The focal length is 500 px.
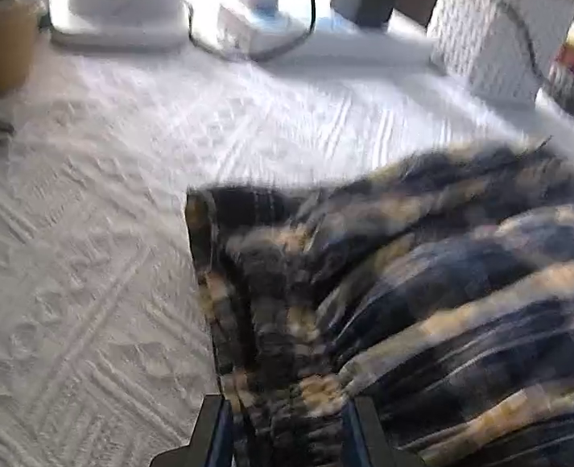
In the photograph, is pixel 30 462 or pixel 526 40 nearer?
pixel 30 462

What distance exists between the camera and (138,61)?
0.314m

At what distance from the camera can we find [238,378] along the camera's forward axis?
15.4cm

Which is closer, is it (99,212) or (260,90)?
(99,212)

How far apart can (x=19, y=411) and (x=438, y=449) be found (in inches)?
4.98

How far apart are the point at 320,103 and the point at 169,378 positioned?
0.227 metres

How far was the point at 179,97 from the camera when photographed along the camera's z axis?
28.8 cm

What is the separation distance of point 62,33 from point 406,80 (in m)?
0.276

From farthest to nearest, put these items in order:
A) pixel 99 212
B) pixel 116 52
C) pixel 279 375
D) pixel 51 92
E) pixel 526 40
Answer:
pixel 526 40
pixel 116 52
pixel 51 92
pixel 99 212
pixel 279 375

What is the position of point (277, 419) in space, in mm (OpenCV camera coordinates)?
(-3, 56, 141)

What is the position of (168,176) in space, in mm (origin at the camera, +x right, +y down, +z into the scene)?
(-56, -28, 230)

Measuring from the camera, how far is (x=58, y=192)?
0.670 ft

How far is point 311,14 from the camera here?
1.254 ft

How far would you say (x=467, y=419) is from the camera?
130 millimetres

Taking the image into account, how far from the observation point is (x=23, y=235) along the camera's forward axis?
0.181 meters

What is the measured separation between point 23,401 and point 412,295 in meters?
0.130

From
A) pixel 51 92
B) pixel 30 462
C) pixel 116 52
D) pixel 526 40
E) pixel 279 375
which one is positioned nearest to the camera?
pixel 30 462

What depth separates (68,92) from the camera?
0.267 metres

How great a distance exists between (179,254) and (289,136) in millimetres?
118

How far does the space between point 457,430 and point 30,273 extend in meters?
0.157

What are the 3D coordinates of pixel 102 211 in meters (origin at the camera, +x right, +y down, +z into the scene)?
(-0.079, -0.011, 0.202)

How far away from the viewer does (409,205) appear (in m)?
0.191
